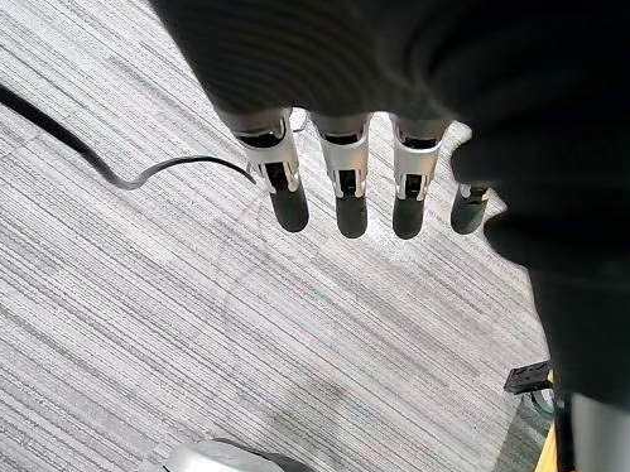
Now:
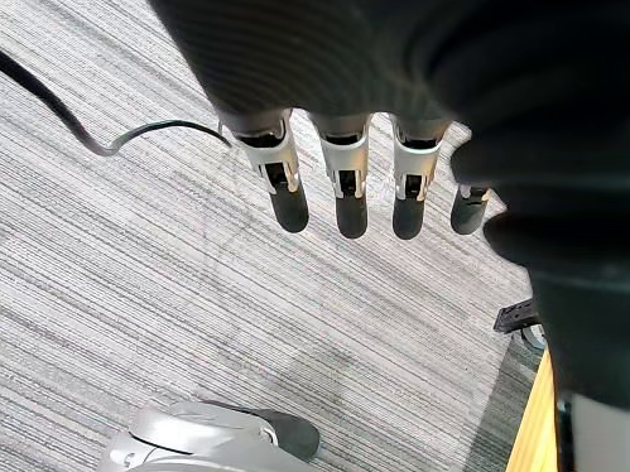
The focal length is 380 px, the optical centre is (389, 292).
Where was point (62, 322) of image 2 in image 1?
[95, 352]
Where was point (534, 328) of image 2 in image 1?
[544, 392]
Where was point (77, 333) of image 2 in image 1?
[108, 364]
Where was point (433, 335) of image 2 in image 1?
[444, 390]
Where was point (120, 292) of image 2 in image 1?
[152, 327]
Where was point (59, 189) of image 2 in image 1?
[111, 229]
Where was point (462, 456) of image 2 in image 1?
out of view
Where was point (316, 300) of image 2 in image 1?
[333, 348]
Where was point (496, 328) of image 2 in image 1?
[506, 388]
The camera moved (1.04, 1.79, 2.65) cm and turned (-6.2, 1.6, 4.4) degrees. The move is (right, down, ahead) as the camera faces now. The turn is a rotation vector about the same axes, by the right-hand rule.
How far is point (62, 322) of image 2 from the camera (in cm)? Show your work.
Same point in image 1: (95, 352)
Lens distortion: small
Without the rotation = (95, 352) rotated by (6.2, -1.6, -4.4) degrees = (86, 334)
Parallax in x = 86 − 62 = 24 px
Pixels from centre = 86 − 389 = -303 px
Depth = (focal length × move right − pixels from centre × move ahead) ÷ parallax = (380 × 1.04 − (-303) × 2.65) ÷ 24 = (395.2 − (-802.95)) ÷ 24 = 1198.15 ÷ 24 = 49.9 cm
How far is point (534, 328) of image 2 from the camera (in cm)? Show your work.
Same point in image 1: (544, 392)
Lens distortion: small
Without the rotation = (544, 392) rotated by (6.2, -1.6, -4.4) degrees = (534, 337)
Parallax in y = 337 − 328 = 9 px, too small to triangulate
Depth by eye ≈ 70.8 cm
